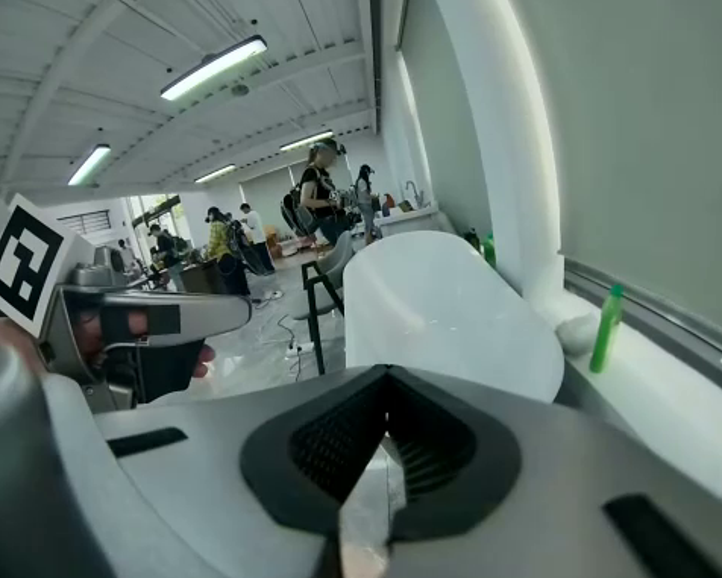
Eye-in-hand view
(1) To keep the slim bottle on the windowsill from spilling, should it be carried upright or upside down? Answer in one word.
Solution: Upright
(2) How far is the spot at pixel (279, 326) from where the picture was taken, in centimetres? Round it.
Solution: 227 cm or so.
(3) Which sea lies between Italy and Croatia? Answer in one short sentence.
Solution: The Adriatic Sea lies between Italy and Croatia.
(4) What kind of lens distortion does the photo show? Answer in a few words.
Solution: Wide-angle, fisheye-like curving
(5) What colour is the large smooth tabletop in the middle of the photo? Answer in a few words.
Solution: Plain white
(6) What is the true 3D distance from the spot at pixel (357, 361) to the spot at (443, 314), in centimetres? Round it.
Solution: Estimated: 78 cm.
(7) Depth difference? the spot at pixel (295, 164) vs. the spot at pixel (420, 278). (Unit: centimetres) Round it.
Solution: I'd say 291 cm.
